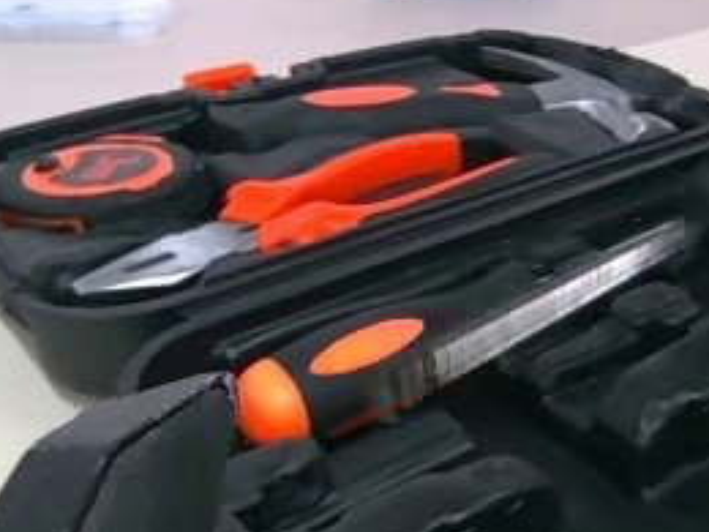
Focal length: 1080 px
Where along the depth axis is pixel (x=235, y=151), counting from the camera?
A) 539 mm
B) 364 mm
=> B)
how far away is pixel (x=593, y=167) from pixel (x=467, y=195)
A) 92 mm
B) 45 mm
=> B)
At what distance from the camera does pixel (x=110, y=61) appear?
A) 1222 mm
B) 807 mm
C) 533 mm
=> C)
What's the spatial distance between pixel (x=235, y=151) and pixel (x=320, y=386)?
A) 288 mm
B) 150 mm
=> B)
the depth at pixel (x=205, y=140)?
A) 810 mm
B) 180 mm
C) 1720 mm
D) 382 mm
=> D)
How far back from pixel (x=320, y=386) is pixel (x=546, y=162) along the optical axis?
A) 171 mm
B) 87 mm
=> B)
